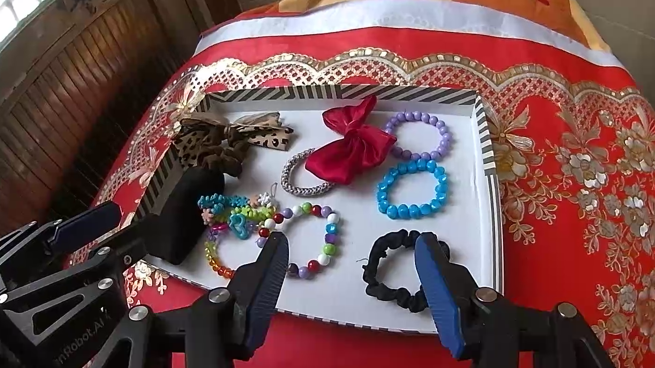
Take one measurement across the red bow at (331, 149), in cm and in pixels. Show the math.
Actual span ≈ 7.3 cm
Edge pixels: (305, 163), (377, 127)
Span in the image = sqrt((377 - 305)^2 + (163 - 127)^2) = 80 px
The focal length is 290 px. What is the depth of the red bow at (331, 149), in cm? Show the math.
Distance = focal length * actual span / span in the image = 290 * 7.3 / 80 = 26.5 cm
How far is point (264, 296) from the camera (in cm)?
8.2
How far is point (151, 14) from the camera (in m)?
0.469
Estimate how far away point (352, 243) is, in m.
0.226
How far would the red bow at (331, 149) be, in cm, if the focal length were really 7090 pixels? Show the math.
Distance = focal length * actual span / span in the image = 7090 * 7.3 / 80 = 647.0 cm
